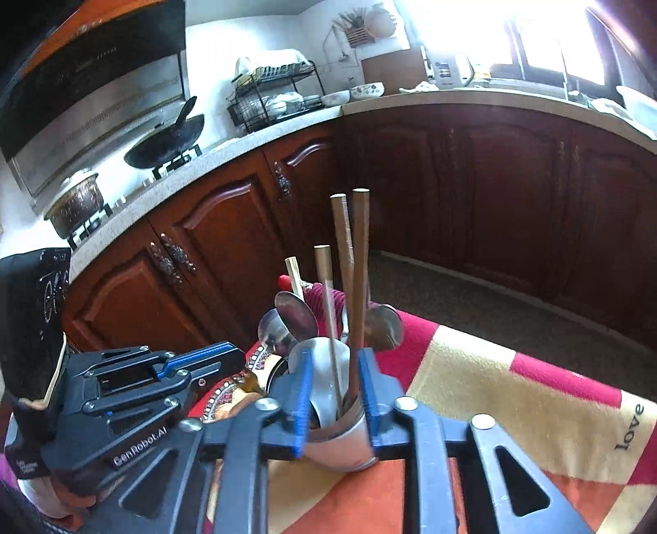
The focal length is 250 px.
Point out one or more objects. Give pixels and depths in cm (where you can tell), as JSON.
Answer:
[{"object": "dish rack", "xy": [275, 99], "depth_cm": 91.8}, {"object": "cup", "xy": [341, 444], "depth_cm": 16.7}, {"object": "cloth", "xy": [493, 370], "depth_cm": 21.0}, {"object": "wok", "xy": [164, 144], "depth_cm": 57.2}, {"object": "light countertop", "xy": [246, 144], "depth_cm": 61.0}, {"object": "pot", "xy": [78, 201]}]

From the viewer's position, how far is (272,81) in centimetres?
89.2

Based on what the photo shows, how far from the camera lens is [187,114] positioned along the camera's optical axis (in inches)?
19.31

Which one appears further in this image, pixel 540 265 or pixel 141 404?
pixel 540 265

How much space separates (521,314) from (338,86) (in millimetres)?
1564

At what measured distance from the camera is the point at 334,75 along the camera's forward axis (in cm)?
113.7

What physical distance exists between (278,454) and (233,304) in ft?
2.551

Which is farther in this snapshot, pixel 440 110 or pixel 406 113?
pixel 406 113

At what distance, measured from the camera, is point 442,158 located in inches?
27.54

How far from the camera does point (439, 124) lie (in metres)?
0.616

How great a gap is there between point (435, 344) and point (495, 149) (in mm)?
677

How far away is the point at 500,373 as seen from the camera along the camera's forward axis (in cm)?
20.4

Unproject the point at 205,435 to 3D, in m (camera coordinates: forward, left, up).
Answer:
(0.063, 0.039, -0.045)

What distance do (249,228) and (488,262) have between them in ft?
2.872

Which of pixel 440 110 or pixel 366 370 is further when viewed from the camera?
pixel 440 110

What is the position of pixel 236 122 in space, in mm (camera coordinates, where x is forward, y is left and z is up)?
(1005, 472, 856)

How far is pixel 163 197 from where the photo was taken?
1.651 feet

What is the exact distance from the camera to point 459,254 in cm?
92.3
